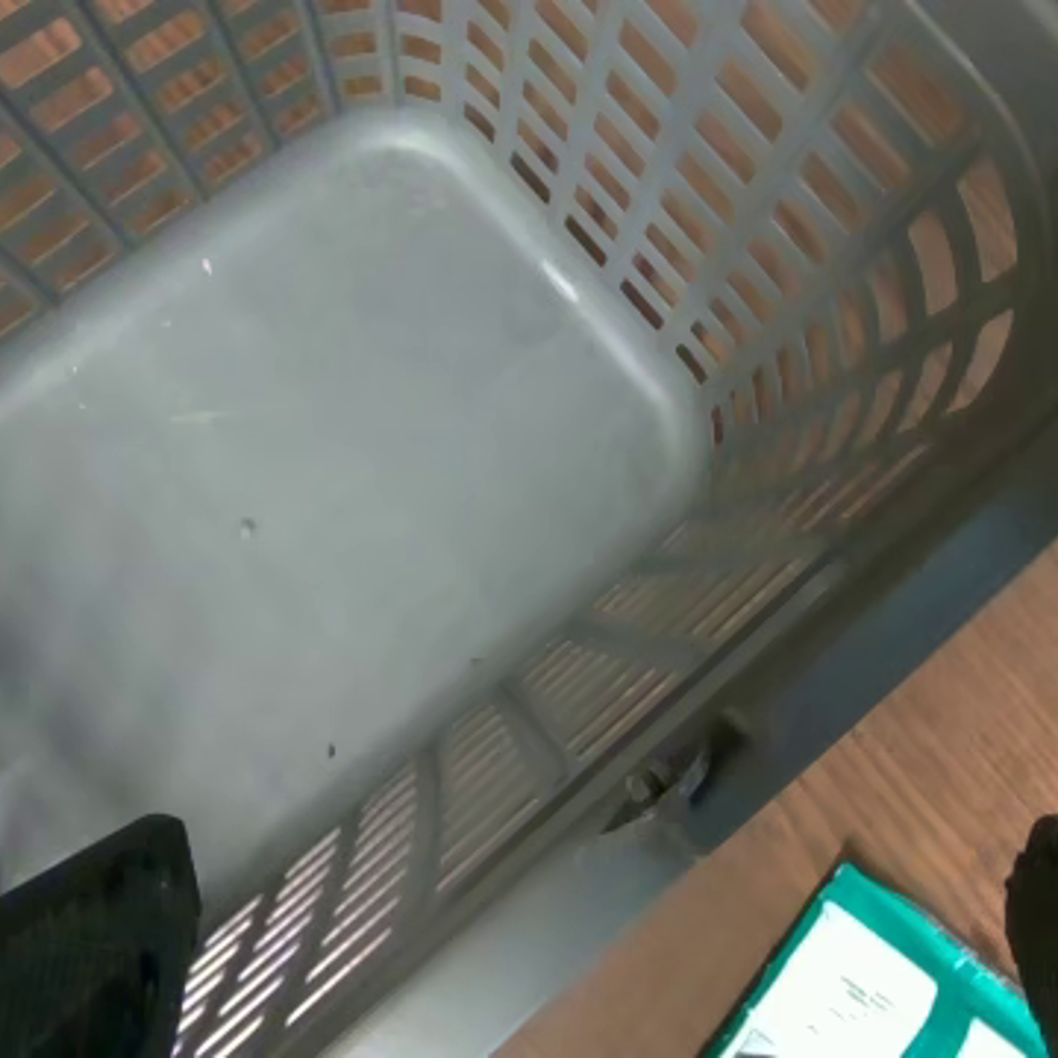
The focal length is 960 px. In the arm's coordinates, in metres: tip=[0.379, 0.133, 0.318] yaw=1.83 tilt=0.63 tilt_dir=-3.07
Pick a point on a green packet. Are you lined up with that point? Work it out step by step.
Green packet: at (871, 988)
Where the gripper would land if lowered straight down: (533, 785)
Error right in the image ≈ 0.163 m
Error up in the image ≈ -0.111 m
Image right, in the arm's axes = (cos(yaw), sin(yaw)) = (cos(1.83), sin(1.83)) = (-0.256, 0.967)
Image up, in the arm's axes = (-sin(yaw), cos(yaw)) = (-0.967, -0.256)
Move = error right × image right + error up × image up = 0.163 × (-0.256, 0.967) + (-0.111) × (-0.967, -0.256) = (0.066, 0.186) m
New position = tip + move = (0.379, 0.133) + (0.066, 0.186) = (0.445, 0.319) m
Length of the move = √(0.066² + 0.186²) = 0.197 m
Lined up (within 0.02 m)? 0.197 ≥ 0.02, so no
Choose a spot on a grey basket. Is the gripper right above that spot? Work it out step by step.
Grey basket: at (342, 539)
Where the gripper would land if lowered straight down: (533, 785)
Error right in the image ≈ -0.067 m
Error up in the image ≈ 0.079 m
Image right, in the arm's axes = (cos(yaw), sin(yaw)) = (cos(1.83), sin(1.83)) = (-0.256, 0.967)
Image up, in the arm's axes = (-sin(yaw), cos(yaw)) = (-0.967, -0.256)
Move = error right × image right + error up × image up = -0.067 × (-0.256, 0.967) + 0.079 × (-0.967, -0.256) = (-0.059, -0.085) m
New position = tip + move = (0.379, 0.133) + (-0.059, -0.085) = (0.320, 0.048) m
Length of the move = √((-0.059)² + (-0.085)²) = 0.103 m
Lined up (within 0.02 m)? 0.103 ≥ 0.02, so no
